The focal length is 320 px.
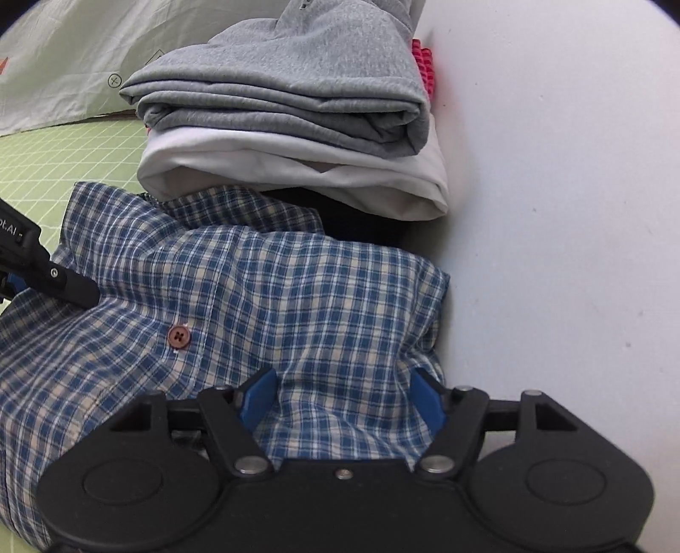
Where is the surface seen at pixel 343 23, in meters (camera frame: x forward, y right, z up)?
(0.168, -0.003, 0.200)

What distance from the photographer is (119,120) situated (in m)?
0.389

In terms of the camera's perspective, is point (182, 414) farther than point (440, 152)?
No

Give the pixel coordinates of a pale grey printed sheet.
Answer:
(63, 64)

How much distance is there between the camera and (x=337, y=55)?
0.167 metres

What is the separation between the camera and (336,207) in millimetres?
254

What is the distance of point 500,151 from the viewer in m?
0.162

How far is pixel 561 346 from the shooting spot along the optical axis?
0.112m

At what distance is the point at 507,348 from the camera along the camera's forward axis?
0.146 m

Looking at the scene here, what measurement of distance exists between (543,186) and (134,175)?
1.271 ft

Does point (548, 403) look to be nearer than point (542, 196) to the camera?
Yes

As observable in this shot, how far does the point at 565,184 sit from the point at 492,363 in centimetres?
9.9

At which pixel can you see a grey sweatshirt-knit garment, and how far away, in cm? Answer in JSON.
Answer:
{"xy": [297, 93], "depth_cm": 15.8}

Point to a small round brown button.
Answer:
(178, 335)

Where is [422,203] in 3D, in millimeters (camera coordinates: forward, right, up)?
(220, 54, 69)

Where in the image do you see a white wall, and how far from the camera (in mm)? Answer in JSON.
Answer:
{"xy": [552, 212], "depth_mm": 123}

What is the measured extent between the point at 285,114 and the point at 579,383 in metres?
0.202

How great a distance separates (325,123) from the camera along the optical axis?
0.169m

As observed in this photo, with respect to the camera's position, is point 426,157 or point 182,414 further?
point 426,157

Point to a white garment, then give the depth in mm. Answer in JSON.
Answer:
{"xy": [297, 169], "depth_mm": 182}

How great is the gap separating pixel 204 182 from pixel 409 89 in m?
0.145

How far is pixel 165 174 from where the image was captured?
0.176m
